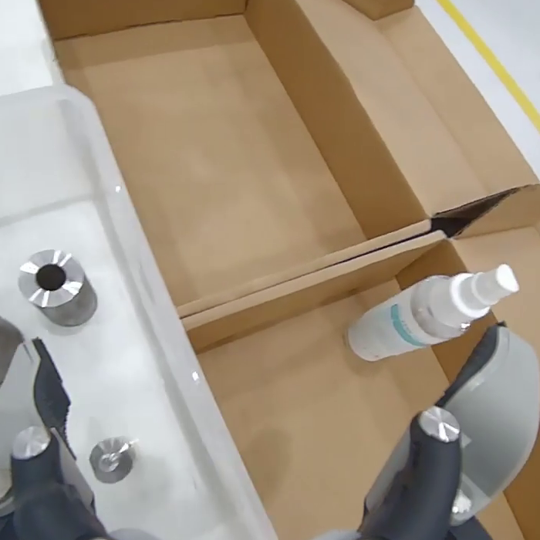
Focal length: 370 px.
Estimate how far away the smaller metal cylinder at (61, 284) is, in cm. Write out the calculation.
Physical size ~ 3.6 cm
Edges: (38, 308), (80, 266)
Size in the image = sqrt((80 - 38)**2 + (308 - 266)**2) = 59 px
Depth = focal length * physical size / size in the image = 370 * 3.6 / 59 = 22.6 cm
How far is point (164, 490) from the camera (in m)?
0.255
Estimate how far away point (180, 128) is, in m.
0.333
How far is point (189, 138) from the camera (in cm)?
33.2
